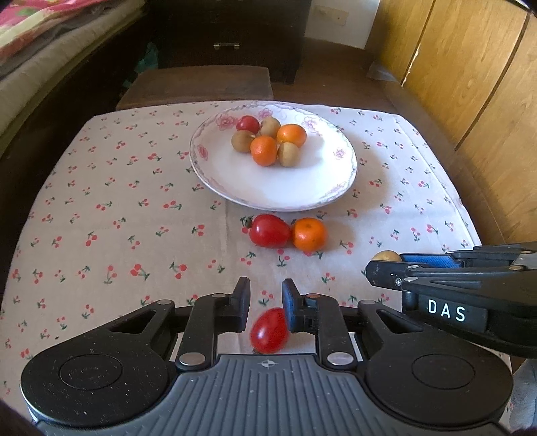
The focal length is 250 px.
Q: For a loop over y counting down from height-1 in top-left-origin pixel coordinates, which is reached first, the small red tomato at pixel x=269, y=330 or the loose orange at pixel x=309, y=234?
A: the small red tomato
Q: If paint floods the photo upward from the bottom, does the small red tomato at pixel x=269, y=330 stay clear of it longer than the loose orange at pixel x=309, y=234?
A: no
